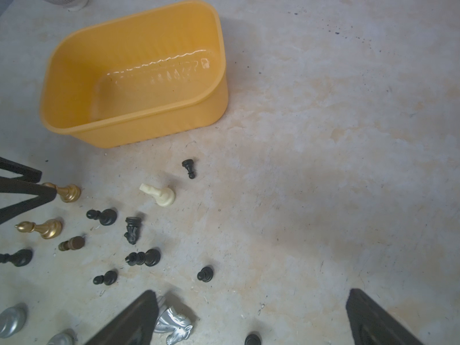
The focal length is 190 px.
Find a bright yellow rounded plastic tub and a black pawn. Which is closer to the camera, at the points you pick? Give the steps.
Bright yellow rounded plastic tub: pixel (134, 82), depth ≈ 31.9 cm
Black pawn: pixel (105, 217), depth ≈ 25.1 cm
Comparison: 25.1 < 31.9
Closer to the camera: black pawn
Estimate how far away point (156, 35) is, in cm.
29.6
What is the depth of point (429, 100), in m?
0.25
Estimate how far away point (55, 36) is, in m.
0.38
